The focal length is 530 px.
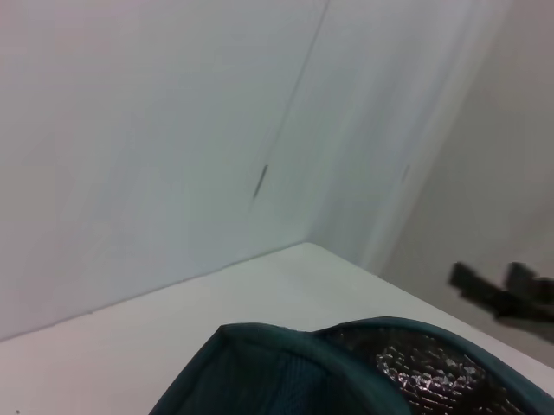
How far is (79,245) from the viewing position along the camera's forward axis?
1.404 ft

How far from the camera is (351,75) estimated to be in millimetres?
744

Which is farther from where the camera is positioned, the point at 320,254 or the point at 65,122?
the point at 320,254

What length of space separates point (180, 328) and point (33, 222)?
0.184m

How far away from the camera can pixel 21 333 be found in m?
0.412

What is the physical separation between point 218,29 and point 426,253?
1290 mm

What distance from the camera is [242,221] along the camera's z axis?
66.5 cm

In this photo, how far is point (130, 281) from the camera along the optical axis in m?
0.508

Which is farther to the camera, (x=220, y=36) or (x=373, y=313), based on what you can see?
(x=373, y=313)

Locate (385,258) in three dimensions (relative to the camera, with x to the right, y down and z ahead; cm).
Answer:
(35.2, 14.9, 162.8)

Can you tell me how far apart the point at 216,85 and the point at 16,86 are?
0.201 meters

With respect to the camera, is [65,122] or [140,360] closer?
[65,122]

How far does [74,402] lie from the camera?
37.3 centimetres

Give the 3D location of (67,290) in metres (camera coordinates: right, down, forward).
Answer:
(-0.168, 0.067, 0.439)

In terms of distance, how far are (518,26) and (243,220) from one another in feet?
3.855

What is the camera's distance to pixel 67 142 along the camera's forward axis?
0.368m

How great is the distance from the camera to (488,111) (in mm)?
1497
